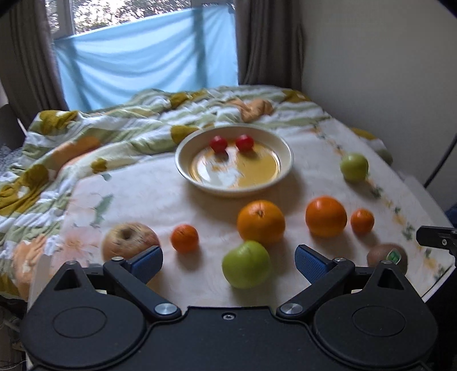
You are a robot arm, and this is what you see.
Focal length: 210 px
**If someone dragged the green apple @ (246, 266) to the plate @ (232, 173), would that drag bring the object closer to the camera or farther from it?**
farther

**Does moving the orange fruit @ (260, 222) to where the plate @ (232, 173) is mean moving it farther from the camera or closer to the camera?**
farther

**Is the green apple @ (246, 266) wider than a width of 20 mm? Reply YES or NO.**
YES

